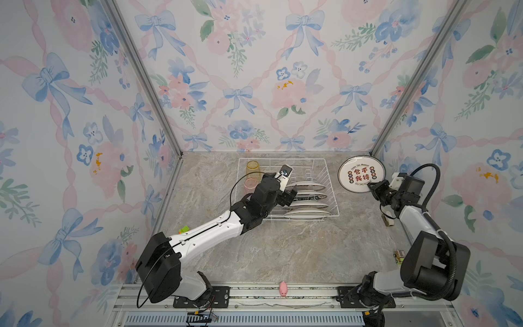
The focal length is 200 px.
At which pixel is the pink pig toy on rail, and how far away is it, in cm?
(283, 288), 76.7 cm
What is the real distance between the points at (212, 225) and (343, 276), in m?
0.604
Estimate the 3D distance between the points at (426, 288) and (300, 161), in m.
0.829
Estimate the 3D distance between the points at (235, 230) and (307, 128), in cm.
79.3
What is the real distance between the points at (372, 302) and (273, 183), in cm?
54.3
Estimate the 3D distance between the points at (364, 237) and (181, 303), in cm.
79.2
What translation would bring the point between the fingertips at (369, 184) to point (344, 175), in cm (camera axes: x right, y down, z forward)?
-8.1, -3.8, 7.5
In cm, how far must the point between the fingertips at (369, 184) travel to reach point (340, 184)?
12.0
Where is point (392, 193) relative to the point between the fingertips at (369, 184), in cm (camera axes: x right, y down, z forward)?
1.1, 2.9, -14.5
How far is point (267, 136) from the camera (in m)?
1.182
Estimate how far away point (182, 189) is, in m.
1.068
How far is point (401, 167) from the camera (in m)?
1.025
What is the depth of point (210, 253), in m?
0.861
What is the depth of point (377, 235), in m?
0.912
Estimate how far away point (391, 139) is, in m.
1.106
